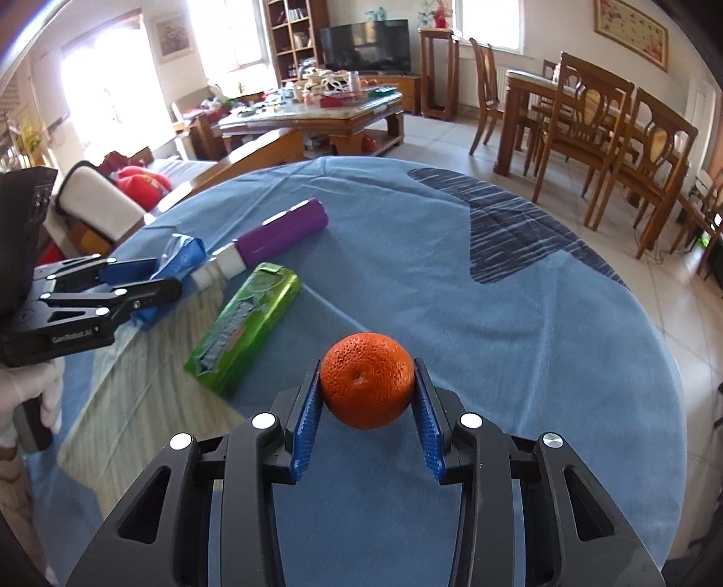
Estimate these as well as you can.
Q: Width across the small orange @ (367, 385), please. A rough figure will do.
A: Best guess: 4 centimetres.
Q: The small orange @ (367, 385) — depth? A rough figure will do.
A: Looks like 9 centimetres.
